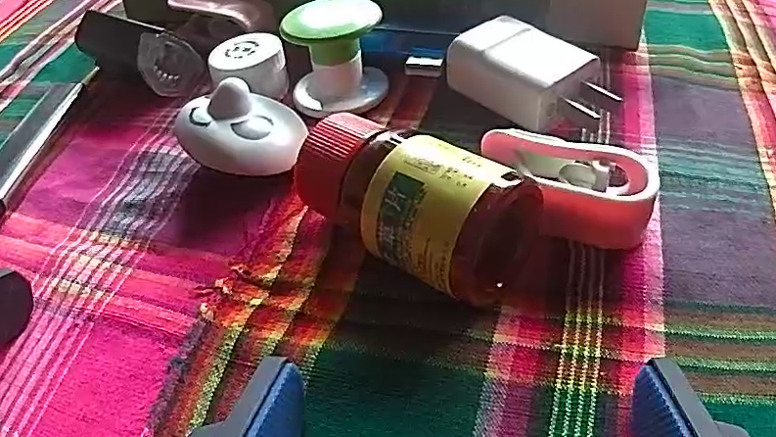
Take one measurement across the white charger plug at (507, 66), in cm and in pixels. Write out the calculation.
True size ≈ 5.4 cm
Opposite edges: (453, 41), (601, 111)
Size in pixels = √((601 − 453)² + (111 − 41)²) = 164 px
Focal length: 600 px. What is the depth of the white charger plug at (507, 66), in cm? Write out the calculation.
Depth = focal length × true size / size in pixels = 600 × 5.4 / 164 = 19.8 cm
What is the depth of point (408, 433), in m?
0.118
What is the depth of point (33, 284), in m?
0.143
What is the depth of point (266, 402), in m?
0.098
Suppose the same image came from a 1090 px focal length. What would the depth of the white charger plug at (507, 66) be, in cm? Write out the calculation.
Depth = focal length × true size / size in pixels = 1090 × 5.4 / 164 = 35.9 cm
